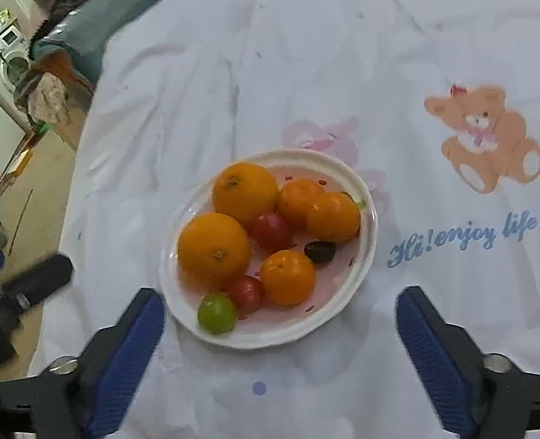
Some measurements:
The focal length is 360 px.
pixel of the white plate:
(353, 265)
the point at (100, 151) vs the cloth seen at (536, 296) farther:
The point at (100, 151).
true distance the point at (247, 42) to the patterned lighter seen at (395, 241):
Not visible.
